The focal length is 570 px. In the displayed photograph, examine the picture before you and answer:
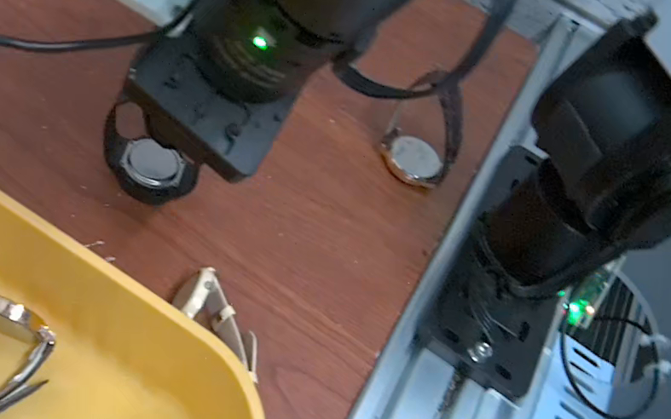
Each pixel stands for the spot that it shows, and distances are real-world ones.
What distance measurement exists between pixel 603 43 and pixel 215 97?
20.4 centimetres

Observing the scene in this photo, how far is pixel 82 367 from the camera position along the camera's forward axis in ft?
0.876

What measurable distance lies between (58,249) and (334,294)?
0.178 m

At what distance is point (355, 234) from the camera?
1.302 feet

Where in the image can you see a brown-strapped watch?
(413,157)

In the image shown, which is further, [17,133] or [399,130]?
[399,130]

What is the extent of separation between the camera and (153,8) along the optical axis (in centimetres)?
23.6

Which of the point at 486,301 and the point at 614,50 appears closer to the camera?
the point at 614,50

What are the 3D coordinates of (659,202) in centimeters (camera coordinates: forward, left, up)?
(31.4, -14.2, 0.0)

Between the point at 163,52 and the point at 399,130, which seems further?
the point at 399,130

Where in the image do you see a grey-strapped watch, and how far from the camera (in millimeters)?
[1, 309], 242 millimeters

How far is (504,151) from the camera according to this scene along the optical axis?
501mm

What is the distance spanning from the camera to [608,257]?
370mm

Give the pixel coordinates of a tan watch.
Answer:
[211,309]

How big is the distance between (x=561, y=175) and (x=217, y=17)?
0.205m

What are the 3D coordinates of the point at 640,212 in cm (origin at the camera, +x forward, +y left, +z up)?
(32.0, -13.8, -0.4)

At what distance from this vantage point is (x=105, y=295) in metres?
0.250

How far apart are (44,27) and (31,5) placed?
2.4 cm

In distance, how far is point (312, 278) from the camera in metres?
0.364

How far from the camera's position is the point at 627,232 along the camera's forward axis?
0.328 metres
